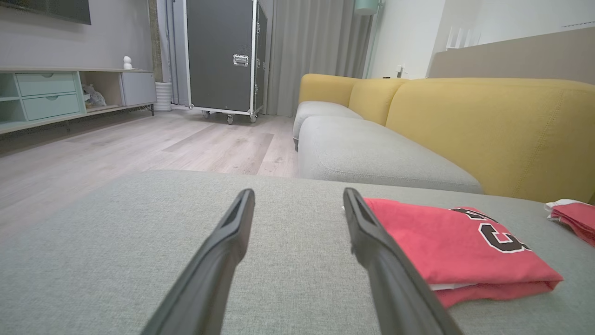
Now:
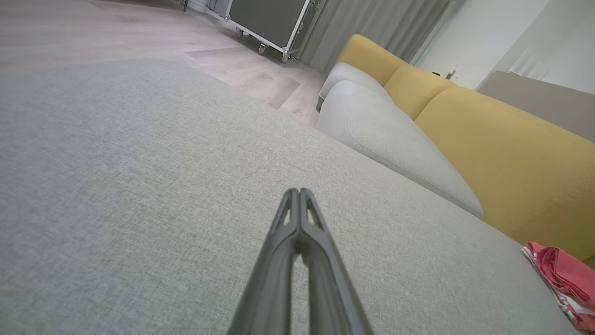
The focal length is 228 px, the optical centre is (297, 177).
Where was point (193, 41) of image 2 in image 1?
[167, 138]
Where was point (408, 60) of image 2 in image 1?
[360, 76]
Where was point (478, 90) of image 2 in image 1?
[428, 77]
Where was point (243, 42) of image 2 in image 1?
[212, 120]
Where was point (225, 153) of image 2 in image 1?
[192, 240]
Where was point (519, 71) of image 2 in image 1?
[456, 45]
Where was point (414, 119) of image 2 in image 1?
[385, 124]
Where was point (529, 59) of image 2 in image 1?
[458, 32]
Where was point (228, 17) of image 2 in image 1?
[191, 106]
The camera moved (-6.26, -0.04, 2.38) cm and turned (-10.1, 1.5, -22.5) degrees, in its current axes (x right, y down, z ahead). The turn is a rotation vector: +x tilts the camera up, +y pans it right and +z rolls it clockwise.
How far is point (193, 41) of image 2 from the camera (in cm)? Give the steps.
Same point in image 1: (167, 138)
Lens distortion: small
Without the rotation = (167, 138) rotated by (10.1, -1.5, 22.5) degrees = (185, 42)
Parallax in x = 185 - 193 = -8 px, too small to triangulate
Depth by eye: about 168.9 cm
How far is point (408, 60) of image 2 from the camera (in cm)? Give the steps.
Same point in image 1: (360, 76)
Lens distortion: small
Without the rotation = (360, 76) rotated by (10.1, -1.5, 22.5) degrees = (404, 60)
Parallax in x = 404 - 408 = -4 px, too small to triangulate
Depth by eye: about 314.0 cm
